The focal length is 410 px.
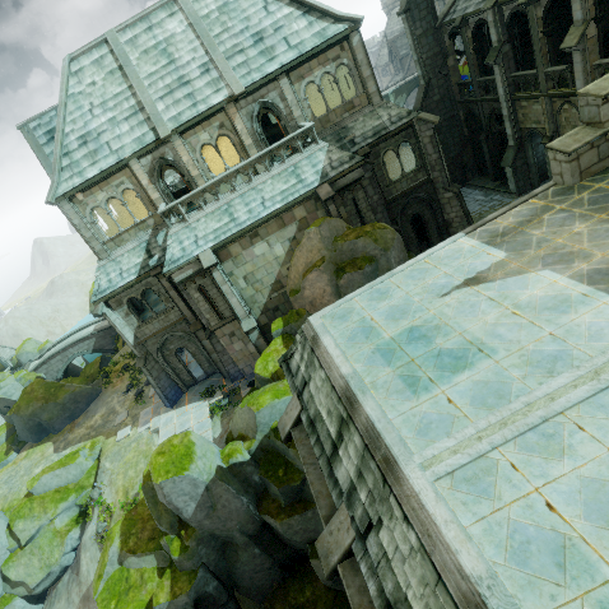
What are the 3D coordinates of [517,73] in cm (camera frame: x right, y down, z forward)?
(1302, -1426, 2622)

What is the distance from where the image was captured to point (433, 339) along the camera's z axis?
7965 mm

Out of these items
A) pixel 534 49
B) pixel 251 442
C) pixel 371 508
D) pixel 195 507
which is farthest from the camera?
pixel 534 49

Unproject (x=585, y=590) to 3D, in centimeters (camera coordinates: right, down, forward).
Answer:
(274, 281, 424)

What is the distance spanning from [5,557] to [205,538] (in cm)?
1737

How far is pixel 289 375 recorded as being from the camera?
448 inches

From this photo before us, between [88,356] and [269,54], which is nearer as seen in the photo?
[269,54]

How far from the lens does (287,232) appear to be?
21877 millimetres

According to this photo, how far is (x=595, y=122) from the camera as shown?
9907 millimetres

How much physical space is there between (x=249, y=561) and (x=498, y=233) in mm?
14608

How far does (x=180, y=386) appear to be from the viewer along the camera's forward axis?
86.6 ft

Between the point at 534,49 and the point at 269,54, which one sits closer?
the point at 269,54

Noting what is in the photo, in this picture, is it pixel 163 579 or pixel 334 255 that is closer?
pixel 163 579

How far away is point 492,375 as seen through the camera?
6754mm

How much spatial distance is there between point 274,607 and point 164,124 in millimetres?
22835

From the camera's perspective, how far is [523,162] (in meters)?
29.5

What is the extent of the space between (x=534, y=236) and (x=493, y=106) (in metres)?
25.0

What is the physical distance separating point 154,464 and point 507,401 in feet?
41.3

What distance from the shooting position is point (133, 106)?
21.5m

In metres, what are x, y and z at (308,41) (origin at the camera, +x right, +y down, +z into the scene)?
(0.16, -13.83, 21.48)

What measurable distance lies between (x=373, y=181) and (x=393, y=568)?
19671mm

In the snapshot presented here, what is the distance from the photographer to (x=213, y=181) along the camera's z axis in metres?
20.5

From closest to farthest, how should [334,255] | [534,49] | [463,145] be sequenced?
1. [334,255]
2. [534,49]
3. [463,145]
